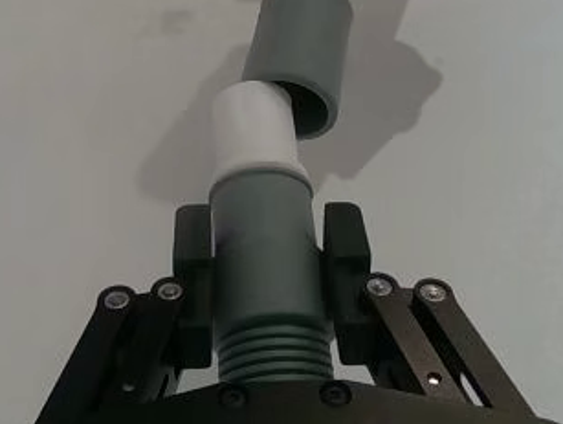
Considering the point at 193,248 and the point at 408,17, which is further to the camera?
the point at 408,17

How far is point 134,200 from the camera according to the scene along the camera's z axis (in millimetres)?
281

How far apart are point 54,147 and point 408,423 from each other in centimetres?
23.5

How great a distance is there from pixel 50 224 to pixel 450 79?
17.5cm

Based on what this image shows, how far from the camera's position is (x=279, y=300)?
14.4 centimetres

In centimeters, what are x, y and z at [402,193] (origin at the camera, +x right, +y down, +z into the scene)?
(4.4, -0.7, 27.1)

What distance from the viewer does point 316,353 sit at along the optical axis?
0.470 ft

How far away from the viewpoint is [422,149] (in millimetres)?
283

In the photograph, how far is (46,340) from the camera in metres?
0.246

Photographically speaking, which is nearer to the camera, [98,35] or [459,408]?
[459,408]

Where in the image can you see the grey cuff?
(310, 50)

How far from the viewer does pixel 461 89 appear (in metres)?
0.303

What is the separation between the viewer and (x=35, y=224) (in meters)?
0.279

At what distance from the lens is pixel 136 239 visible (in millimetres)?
269

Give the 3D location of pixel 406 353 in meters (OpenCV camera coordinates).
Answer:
(0.021, 0.024, 0.129)

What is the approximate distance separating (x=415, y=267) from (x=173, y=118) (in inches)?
4.86

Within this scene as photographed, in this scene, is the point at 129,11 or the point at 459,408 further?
the point at 129,11

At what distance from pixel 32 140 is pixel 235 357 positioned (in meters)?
0.202
